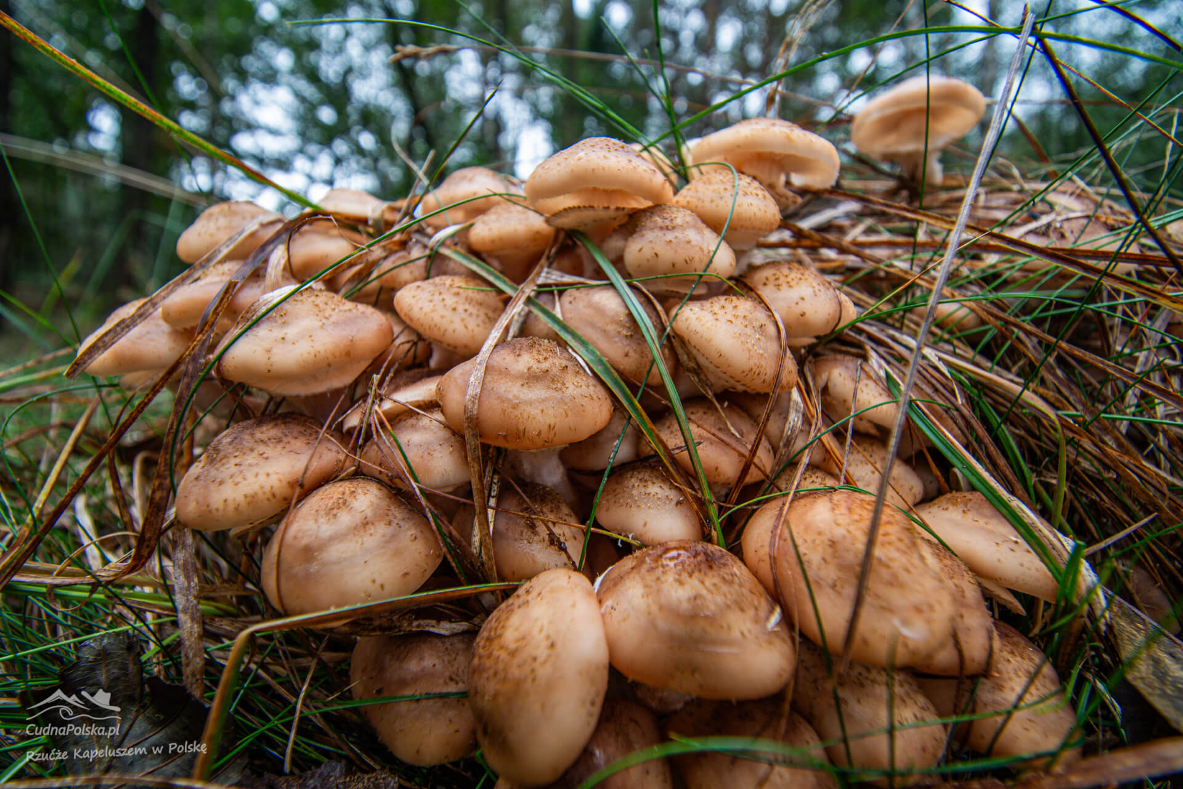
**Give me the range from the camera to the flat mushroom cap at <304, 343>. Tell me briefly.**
Depth: 15.7 centimeters.

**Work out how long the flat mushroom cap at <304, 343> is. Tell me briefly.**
4.5 centimeters, roughly.

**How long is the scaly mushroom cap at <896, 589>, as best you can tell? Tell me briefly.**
I make the scaly mushroom cap at <896, 589> about 5.3 centimeters.

